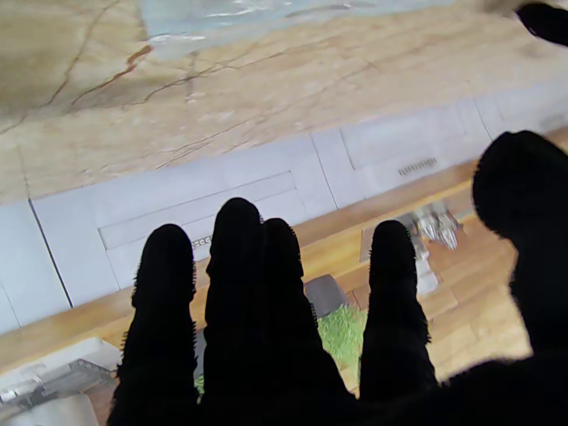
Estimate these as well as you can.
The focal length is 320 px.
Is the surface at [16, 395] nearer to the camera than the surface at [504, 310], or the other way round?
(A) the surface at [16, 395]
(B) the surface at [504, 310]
A
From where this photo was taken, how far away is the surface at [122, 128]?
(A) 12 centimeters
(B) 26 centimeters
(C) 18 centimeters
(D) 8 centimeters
B
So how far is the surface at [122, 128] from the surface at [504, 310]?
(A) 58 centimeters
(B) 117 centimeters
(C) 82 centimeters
A
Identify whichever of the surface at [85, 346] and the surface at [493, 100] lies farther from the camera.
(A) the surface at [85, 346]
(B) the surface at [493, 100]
B
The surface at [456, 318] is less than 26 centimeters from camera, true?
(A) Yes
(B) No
B
